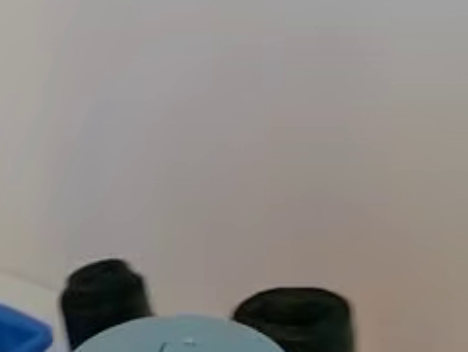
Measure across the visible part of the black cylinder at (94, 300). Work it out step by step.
Actual size ~ 3.8 cm
Edges: (65, 314), (143, 278)
Size in pixels = sqrt((143 - 65)**2 + (314 - 278)**2) = 86 px
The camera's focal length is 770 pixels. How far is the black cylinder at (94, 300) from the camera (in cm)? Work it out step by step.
Distance from the camera = focal length * actual size / size in pixels = 770 * 3.8 / 86 = 34.0 cm
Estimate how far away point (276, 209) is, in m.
0.479
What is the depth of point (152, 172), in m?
0.535
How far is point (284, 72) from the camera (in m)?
0.434
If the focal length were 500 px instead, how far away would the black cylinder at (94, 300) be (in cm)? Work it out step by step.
Distance from the camera = focal length * actual size / size in pixels = 500 * 3.8 / 86 = 22.1 cm
